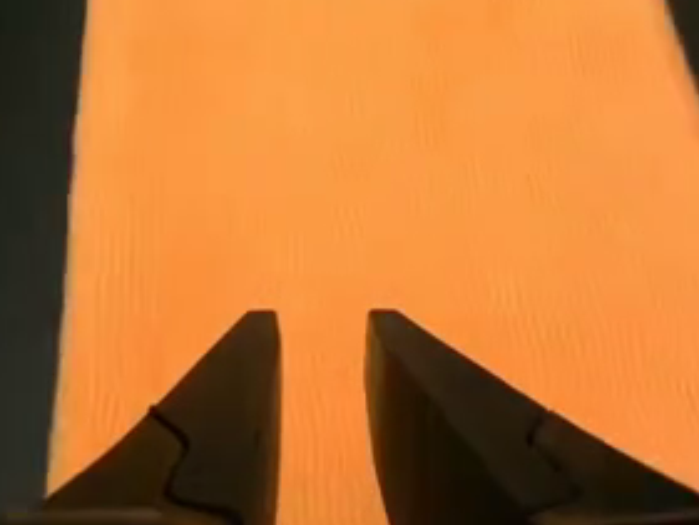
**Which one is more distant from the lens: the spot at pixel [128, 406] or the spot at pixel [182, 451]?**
spot at pixel [128, 406]

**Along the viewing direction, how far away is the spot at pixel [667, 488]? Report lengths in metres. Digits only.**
0.065

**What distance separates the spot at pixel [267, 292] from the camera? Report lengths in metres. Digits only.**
0.171

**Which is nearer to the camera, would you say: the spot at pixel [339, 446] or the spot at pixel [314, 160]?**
spot at pixel [339, 446]

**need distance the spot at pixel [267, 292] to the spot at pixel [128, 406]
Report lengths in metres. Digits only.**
0.037

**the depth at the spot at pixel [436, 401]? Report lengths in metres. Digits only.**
0.080

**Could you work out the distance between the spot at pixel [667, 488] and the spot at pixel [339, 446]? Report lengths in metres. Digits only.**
0.101

